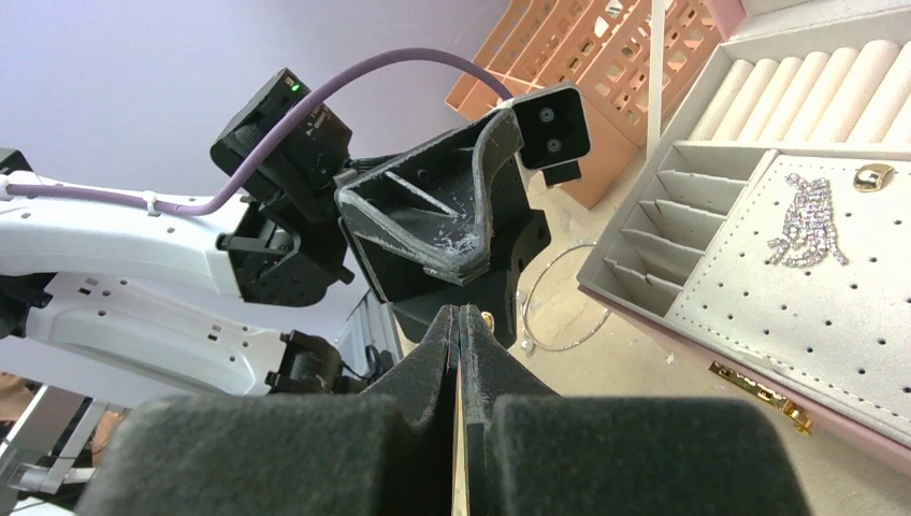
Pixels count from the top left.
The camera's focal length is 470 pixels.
How far would the fingers have to move in a straight line to touch the sparkly silver earring @ (808, 230)?
[A] 4.9 centimetres [B] 26.3 centimetres [C] 15.1 centimetres [D] 8.6 centimetres
-> C
Question for the scene: gripper goes 2 centimetres ahead in its facing direction — is the tiny gold earring @ (871, 174) still beyond it?
[A] No [B] Yes
-> B
Which side of the fingers is the tiny gold earring @ (871, 174) on, and how far over?
[A] 16.1 centimetres to the left [B] 16.1 centimetres to the right
-> B
